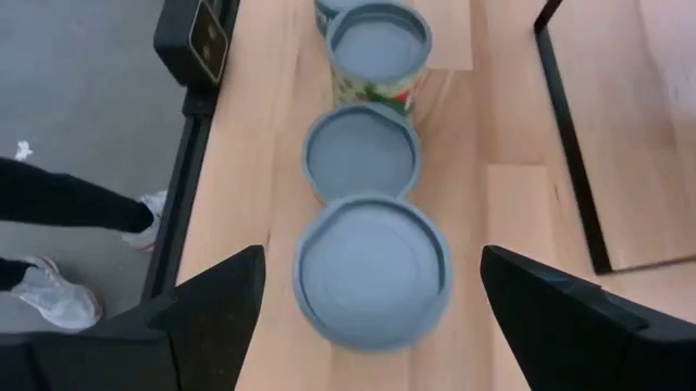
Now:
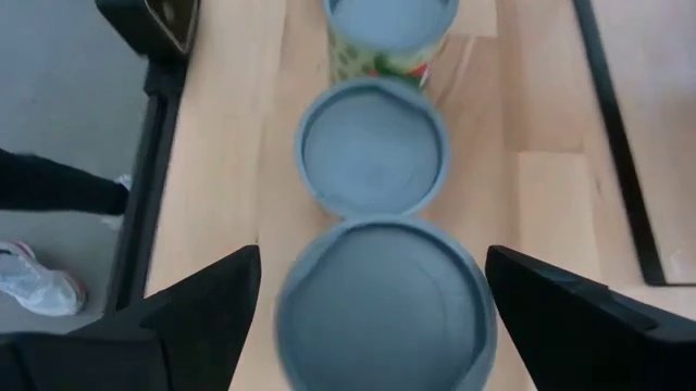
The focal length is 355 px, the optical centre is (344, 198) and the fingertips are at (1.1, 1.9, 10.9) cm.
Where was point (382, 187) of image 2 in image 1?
[371, 187]
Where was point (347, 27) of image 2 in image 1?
[344, 63]
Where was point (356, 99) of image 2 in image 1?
[350, 118]
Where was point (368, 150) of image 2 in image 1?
[359, 157]
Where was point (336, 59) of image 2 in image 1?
[337, 88]
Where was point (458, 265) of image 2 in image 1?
[430, 237]
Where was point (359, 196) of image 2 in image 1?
[351, 191]
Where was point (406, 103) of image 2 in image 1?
[388, 121]
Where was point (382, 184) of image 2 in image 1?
[370, 182]
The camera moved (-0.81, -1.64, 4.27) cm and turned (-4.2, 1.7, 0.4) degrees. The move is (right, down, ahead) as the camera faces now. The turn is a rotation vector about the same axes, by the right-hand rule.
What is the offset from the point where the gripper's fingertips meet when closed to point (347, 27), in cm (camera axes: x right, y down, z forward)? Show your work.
In image 1: (344, 63)
Lens distortion: small
With the camera's turn undone = (344, 63) rotated by (4.2, -1.7, -0.4) degrees = (332, 32)
Disparity in x = 332 − 347 = -15 px
Pixels from centre = 332 − 344 = -12 px
Depth = (focal length × move right − pixels from centre × move ahead) / disparity = (355 × (-0.81) − (-12) × 4.27) / (-15) = (-287.55 − (-51.24)) / (-15) = -236.31 / (-15) = 15.8 cm
Right of the camera = (x − centre x) × depth / focal length = (347 − 344) × 15.8 / 355 = 0.1 cm
Down from the camera = (y − centre y) × depth / focal length = (27 − 198) × 15.8 / 355 = -7.6 cm
Offset = (right, down, depth) − fingertips = (0.1, -7.6, 15.8) − (1.1, 1.9, 10.9) = (-1.0, -9.5, 4.9) cm
Between the fingers? no
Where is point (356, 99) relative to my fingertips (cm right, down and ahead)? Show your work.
In image 1: (350, 118)
Lens distortion: small
With the camera's turn undone = (350, 118) rotated by (4.2, -1.7, -0.4) degrees = (339, 90)
Disparity in x = 339 − 356 = -17 px
Pixels from centre = 339 − 344 = -5 px
Depth = (focal length × move right − pixels from centre × move ahead) / disparity = (355 × (-0.81) − (-5) × 4.27) / (-17) = (-287.55 − (-21.35)) / (-17) = -266.2 / (-17) = 15.7 cm
Right of the camera = (x − centre x) × depth / focal length = (356 − 344) × 15.7 / 355 = 0.5 cm
Down from the camera = (y − centre y) × depth / focal length = (99 − 198) × 15.7 / 355 = -4.4 cm
Offset = (right, down, depth) − fingertips = (0.5, -4.4, 15.7) − (1.1, 1.9, 10.9) = (-0.6, -6.3, 4.8) cm
Between the fingers? no
